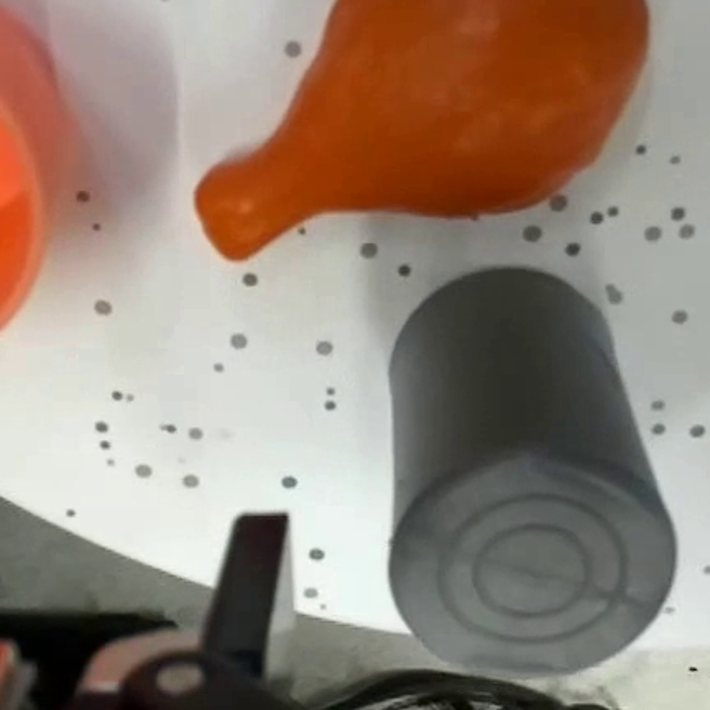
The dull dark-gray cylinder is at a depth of 7 inches.
